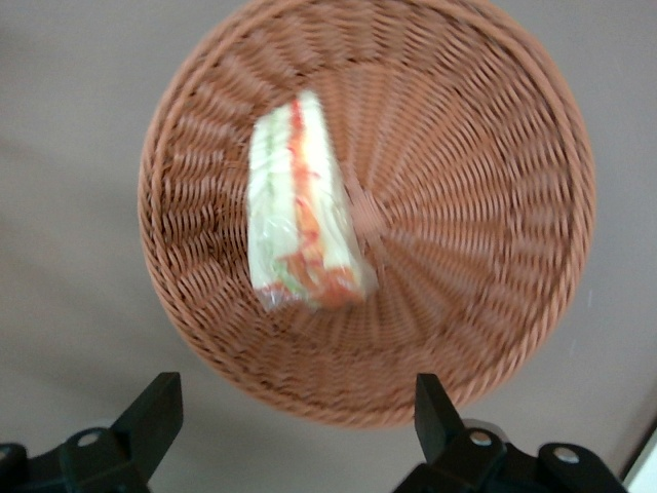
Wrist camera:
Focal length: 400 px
how far away is the surface at <439, 290> from the camera in this shot
A. 14 cm
B. 30 cm
B
How far apart, point to point, are the surface at <439, 290> and the surface at <433, 44>?
A. 9 cm
B. 17 cm
B
Tell me if the surface at <433, 44> is farther away than the surface at <237, 331>.
A. Yes
B. No
B
